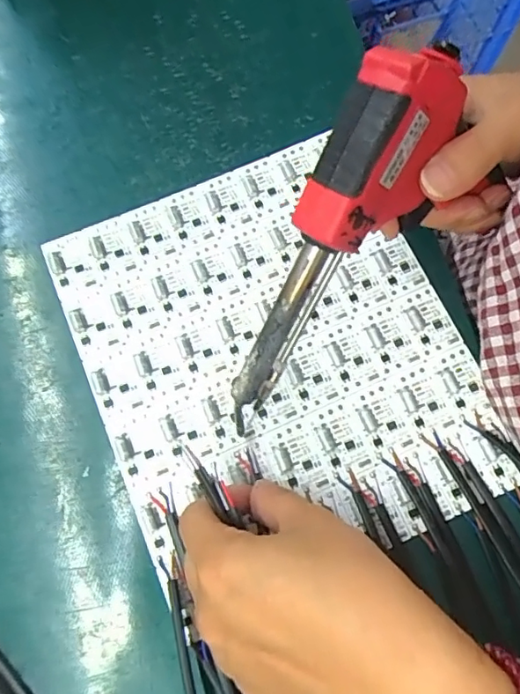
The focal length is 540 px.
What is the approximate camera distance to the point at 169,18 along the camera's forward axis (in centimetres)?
37.8

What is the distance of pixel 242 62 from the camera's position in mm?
369

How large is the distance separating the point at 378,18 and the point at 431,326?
66.1 centimetres

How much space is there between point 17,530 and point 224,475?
113 mm

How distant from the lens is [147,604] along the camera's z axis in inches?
10.94

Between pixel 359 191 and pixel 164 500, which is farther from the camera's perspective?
pixel 164 500

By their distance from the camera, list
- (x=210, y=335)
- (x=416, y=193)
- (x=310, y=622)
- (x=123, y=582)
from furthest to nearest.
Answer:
(x=210, y=335)
(x=123, y=582)
(x=416, y=193)
(x=310, y=622)

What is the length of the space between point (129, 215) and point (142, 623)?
0.230 metres

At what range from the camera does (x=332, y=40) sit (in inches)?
14.76

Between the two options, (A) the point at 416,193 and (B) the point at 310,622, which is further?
(A) the point at 416,193

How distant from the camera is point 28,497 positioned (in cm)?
29.2

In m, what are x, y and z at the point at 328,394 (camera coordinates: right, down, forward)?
(0.039, 0.027, 0.304)

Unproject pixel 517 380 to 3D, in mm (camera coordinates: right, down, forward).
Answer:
(125, 16, 261)

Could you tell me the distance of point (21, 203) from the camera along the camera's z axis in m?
0.344

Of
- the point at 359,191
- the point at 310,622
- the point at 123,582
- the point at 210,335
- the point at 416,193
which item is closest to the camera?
the point at 310,622

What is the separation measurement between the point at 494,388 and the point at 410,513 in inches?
3.08

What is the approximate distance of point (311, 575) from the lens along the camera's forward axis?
7.78 inches

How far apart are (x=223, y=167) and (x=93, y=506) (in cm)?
21.8

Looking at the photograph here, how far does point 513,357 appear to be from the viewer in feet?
0.862

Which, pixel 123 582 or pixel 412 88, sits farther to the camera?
pixel 123 582

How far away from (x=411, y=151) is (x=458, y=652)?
0.190m

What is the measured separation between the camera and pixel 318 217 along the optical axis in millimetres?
230

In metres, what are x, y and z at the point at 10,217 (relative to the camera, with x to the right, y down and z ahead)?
(-0.156, -0.081, 0.339)
